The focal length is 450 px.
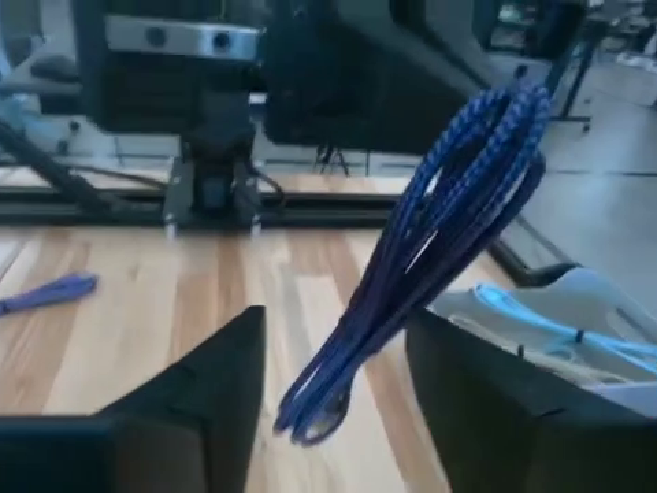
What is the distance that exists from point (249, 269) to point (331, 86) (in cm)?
39.3

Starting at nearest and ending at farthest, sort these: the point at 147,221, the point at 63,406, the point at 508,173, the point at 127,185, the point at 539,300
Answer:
1. the point at 508,173
2. the point at 63,406
3. the point at 539,300
4. the point at 147,221
5. the point at 127,185

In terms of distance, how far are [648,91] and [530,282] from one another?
622.2 cm

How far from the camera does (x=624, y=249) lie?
2753 millimetres

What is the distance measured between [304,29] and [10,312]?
0.422 metres

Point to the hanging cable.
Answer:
(418, 260)

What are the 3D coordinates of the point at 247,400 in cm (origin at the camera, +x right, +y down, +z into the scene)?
(-1.5, 2.9, 8.3)

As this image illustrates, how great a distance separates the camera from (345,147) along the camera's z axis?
156mm

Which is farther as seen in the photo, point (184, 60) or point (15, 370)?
point (15, 370)

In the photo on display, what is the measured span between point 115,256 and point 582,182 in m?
3.797

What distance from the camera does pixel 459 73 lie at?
13.5cm

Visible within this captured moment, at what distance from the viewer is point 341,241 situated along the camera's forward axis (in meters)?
0.595

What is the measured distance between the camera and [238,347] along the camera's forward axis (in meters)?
0.081

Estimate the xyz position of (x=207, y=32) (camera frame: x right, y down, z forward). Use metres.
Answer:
(-0.038, -0.067, 0.138)

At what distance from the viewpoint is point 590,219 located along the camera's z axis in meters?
3.032

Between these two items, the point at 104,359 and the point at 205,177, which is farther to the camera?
the point at 205,177

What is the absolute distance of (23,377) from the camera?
346 millimetres

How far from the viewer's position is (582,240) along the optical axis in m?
2.784
